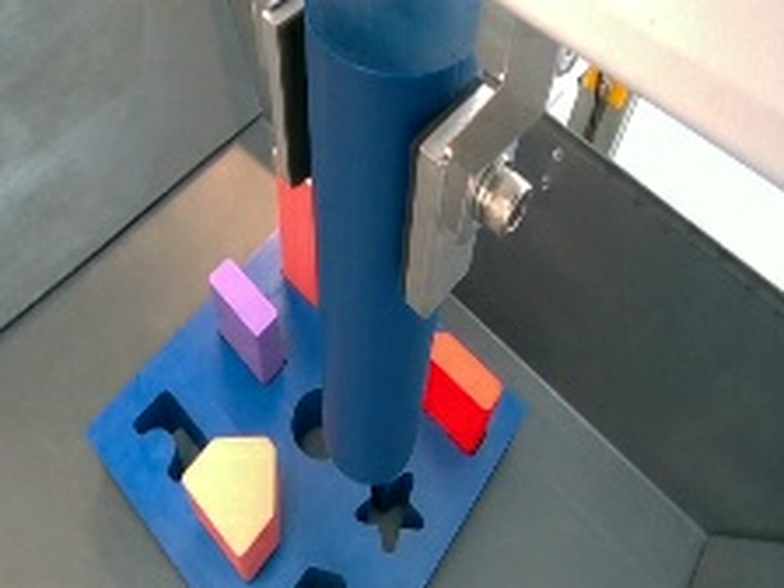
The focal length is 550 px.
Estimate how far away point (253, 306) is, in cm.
37.3
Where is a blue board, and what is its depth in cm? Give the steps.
Location: (323, 547)
Edge pixels: (124, 389), (424, 583)
Size in the image = √((424 − 124)² + (583 − 389)²) = 357 px
True size ≈ 23.5 cm
Depth = focal length × true size ÷ size in the image = 550 × 23.5 ÷ 357 = 36.2 cm
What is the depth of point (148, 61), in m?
0.53
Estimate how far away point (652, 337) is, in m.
0.39
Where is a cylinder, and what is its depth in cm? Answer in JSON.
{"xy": [393, 33], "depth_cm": 11.3}
